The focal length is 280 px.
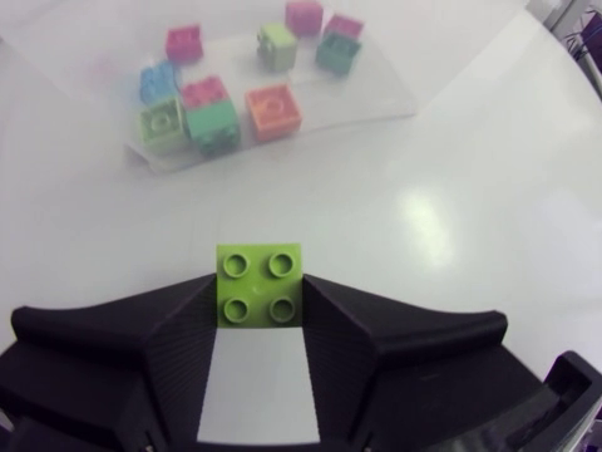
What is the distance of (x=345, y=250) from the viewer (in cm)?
18.5

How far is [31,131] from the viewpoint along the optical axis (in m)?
0.174

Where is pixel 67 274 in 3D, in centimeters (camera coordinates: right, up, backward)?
(-16.8, -4.0, -15.4)

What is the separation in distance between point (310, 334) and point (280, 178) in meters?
0.124

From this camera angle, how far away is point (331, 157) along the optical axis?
0.201 m

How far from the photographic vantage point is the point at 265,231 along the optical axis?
0.182 metres

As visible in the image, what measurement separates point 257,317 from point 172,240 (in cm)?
10.2

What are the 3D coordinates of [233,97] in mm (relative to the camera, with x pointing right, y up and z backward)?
(-32, 64, -128)

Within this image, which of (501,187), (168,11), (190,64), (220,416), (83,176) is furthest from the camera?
(501,187)

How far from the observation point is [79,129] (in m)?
0.181

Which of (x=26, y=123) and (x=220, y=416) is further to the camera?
(x=26, y=123)

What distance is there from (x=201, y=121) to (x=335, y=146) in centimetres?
10.3

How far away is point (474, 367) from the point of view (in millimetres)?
43

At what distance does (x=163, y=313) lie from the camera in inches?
2.11

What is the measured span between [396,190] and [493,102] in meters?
0.194

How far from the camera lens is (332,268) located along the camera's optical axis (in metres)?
0.182

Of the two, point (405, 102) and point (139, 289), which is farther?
point (405, 102)

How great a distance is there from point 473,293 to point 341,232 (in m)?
0.120

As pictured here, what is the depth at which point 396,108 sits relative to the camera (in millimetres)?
203

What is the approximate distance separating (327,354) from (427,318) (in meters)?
0.029

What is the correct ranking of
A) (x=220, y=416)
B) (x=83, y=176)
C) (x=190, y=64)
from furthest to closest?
(x=83, y=176) > (x=220, y=416) > (x=190, y=64)

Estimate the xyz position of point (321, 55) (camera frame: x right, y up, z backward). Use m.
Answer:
(0.012, 0.077, -0.113)
